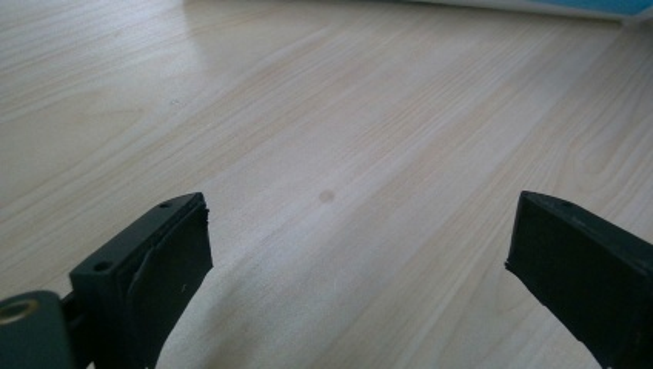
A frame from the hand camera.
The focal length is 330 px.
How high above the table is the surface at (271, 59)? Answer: 0.00 metres.
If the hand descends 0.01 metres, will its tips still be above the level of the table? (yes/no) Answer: Yes.
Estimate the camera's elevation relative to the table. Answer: 0.13 metres.
